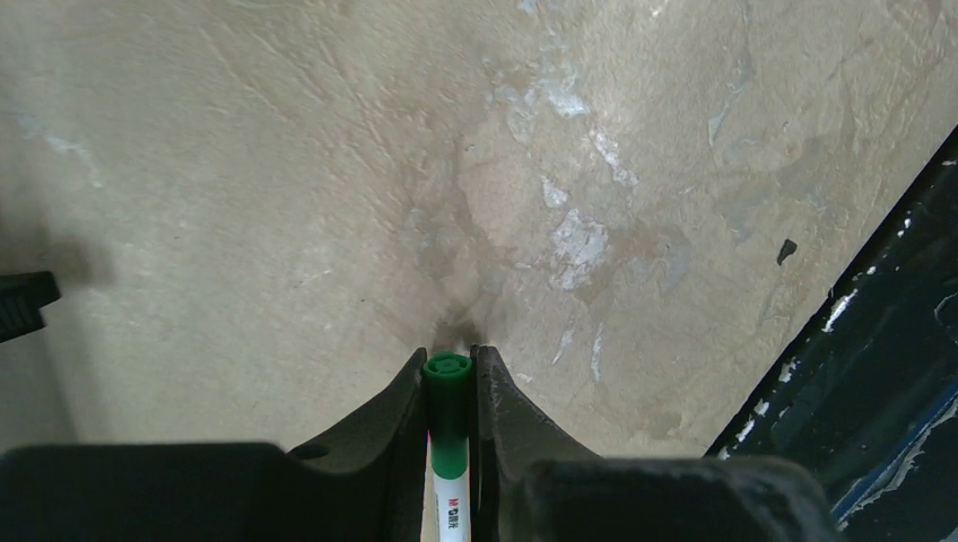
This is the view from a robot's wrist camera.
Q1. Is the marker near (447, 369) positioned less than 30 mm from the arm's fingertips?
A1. Yes.

